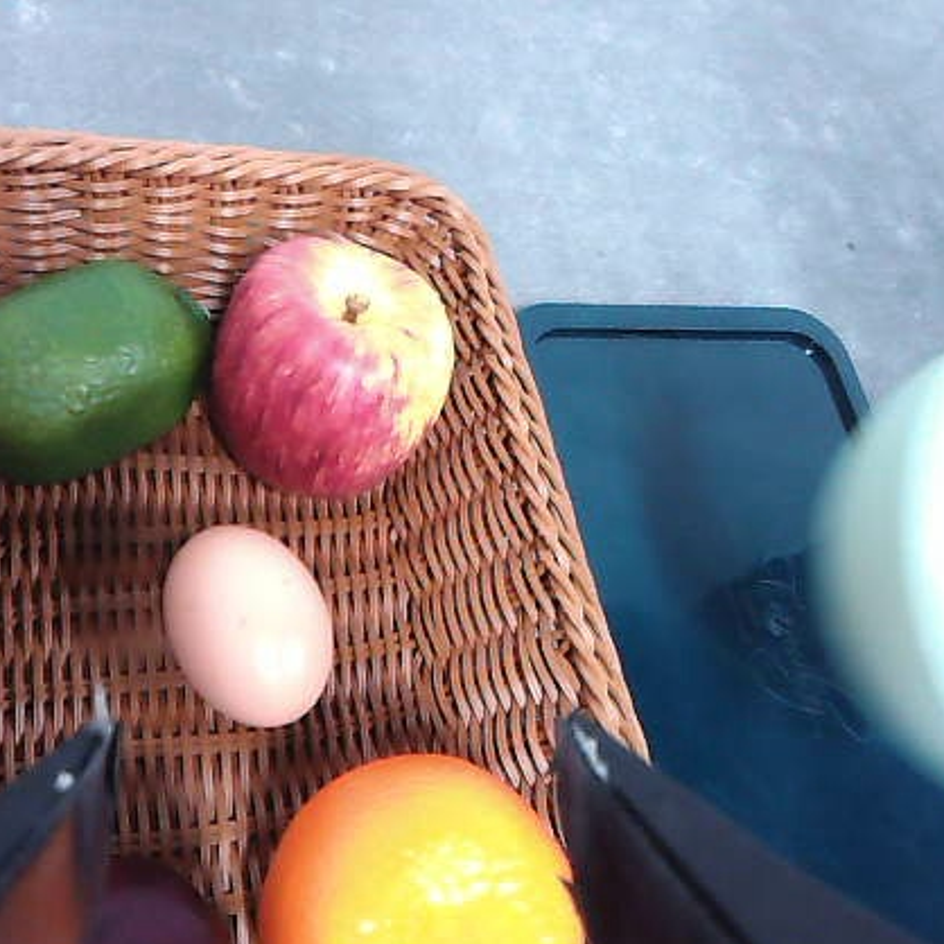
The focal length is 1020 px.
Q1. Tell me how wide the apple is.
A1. about 2.7 inches

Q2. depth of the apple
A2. about 10.9 inches

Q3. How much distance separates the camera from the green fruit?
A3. about 10.7 inches

